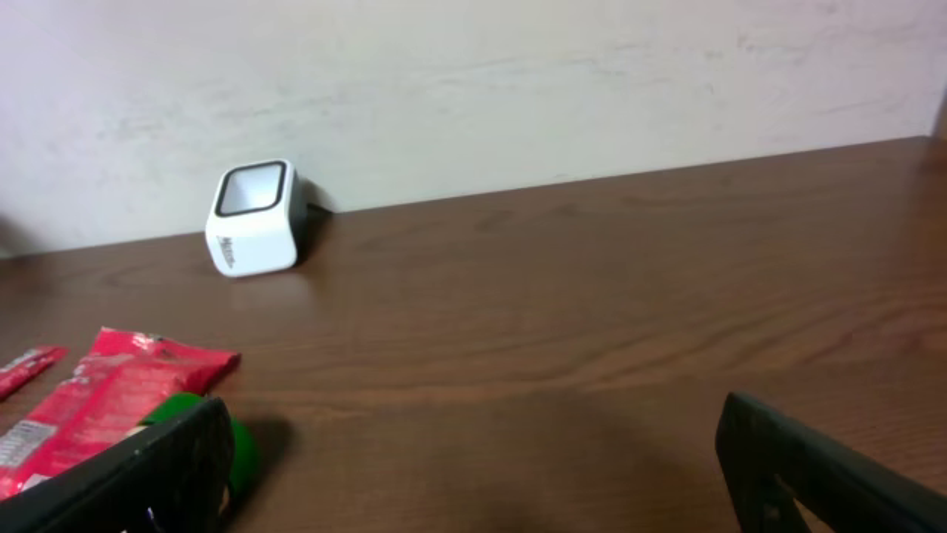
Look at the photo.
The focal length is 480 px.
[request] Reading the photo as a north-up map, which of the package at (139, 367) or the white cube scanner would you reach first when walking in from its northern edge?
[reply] The white cube scanner
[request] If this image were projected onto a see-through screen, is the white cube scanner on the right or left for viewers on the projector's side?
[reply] Left
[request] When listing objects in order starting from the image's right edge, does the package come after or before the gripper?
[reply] After
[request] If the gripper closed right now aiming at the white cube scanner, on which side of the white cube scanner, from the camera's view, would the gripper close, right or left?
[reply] Right
